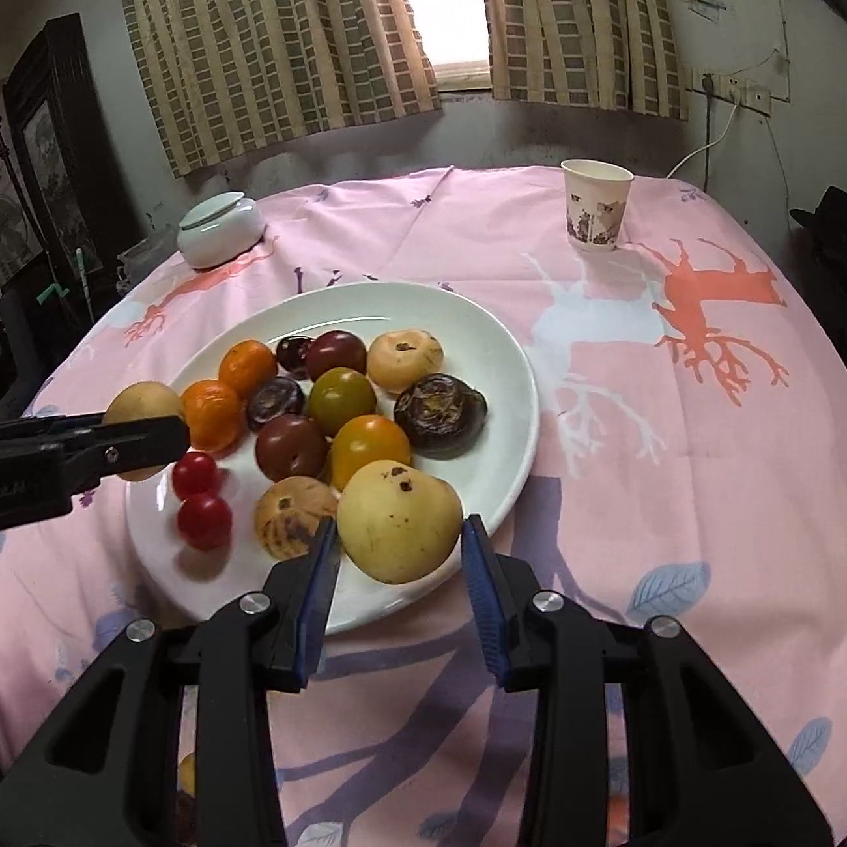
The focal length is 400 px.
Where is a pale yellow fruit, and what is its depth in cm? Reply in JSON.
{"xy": [399, 518], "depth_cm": 10.4}
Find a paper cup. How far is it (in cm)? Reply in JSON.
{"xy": [595, 186], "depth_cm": 28.2}
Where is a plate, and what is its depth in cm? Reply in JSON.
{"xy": [482, 354], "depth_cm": 23.8}
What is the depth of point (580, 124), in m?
0.731
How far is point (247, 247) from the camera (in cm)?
51.3
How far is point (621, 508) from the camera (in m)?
0.174
